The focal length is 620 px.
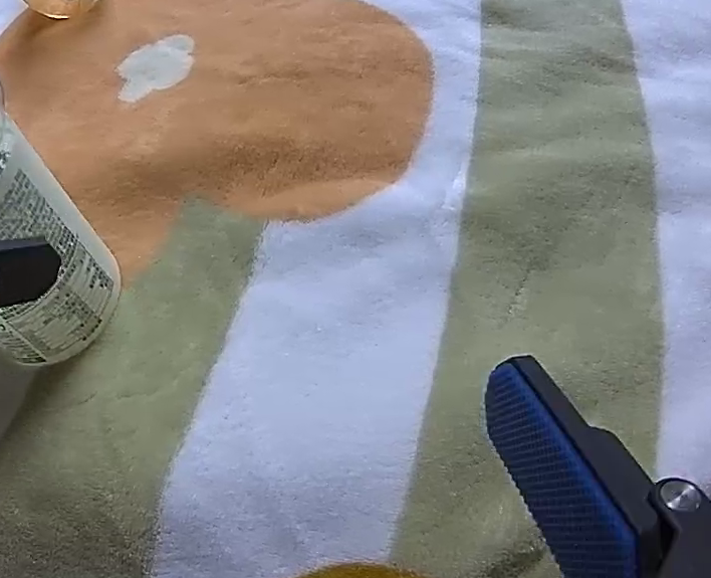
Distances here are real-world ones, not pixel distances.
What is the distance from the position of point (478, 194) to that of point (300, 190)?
67mm

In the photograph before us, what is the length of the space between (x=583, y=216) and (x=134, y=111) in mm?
205

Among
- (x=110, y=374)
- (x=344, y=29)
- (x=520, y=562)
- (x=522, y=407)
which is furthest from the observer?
(x=344, y=29)

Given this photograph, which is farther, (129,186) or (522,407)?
(129,186)

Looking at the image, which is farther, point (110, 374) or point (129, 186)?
point (129, 186)

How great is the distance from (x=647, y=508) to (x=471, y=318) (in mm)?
118

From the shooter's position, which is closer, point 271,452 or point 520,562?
point 520,562

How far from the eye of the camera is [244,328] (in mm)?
208

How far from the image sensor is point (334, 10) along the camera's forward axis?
0.920 ft

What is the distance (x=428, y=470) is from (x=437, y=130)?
132 mm

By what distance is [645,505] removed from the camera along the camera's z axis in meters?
0.081

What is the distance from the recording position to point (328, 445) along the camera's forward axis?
180 millimetres

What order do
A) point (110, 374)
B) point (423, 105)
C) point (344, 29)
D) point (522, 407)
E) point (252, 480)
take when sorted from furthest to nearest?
point (344, 29) → point (423, 105) → point (110, 374) → point (252, 480) → point (522, 407)

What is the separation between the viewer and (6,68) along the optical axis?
305 millimetres

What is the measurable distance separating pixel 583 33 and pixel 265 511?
23.8 cm

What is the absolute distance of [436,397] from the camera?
0.599 ft

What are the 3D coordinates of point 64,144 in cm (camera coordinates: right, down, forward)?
(-13.9, -6.8, 26.7)

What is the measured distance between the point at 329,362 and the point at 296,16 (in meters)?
0.179

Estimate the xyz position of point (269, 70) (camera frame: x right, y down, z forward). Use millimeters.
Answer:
(-37, -97, 261)

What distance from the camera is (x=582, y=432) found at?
98 mm

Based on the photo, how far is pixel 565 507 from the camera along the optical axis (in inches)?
3.66

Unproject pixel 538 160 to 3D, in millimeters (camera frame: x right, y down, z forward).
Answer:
(71, -46, 225)

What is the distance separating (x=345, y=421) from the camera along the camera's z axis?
18.3 centimetres
